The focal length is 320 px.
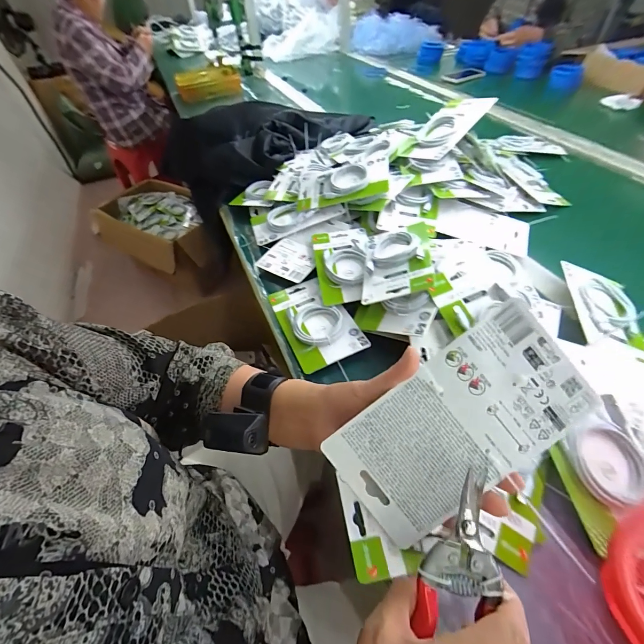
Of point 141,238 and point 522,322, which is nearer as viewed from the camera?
point 522,322

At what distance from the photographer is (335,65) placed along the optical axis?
1.586 m

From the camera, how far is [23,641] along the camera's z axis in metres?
0.130

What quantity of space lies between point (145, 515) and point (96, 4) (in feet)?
7.428

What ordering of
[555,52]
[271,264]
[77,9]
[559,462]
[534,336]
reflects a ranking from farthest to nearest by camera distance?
[77,9], [555,52], [271,264], [559,462], [534,336]

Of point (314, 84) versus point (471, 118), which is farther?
point (314, 84)

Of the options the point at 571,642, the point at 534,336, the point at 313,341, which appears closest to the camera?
the point at 534,336

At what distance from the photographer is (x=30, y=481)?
0.168m

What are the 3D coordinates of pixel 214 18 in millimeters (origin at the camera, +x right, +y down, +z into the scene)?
(-461, -1304, 1392)

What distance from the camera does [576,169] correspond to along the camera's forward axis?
725 millimetres

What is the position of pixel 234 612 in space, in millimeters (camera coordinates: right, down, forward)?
(-68, 227, 253)

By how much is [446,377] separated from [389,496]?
98 millimetres

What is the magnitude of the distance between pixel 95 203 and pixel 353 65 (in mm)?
1725

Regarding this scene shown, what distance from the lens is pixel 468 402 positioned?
0.234 metres

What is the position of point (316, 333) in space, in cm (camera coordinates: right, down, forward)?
(-0.8, 1.7, 47.4)

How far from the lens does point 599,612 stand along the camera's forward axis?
0.877 feet

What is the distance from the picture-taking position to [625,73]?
3.296 ft

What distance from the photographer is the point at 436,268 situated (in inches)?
17.53

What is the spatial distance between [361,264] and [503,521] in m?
0.388

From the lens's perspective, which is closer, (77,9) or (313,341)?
(313,341)

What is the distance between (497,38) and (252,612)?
1.919 m

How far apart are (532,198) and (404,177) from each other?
0.289m

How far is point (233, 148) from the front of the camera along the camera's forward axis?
718 millimetres
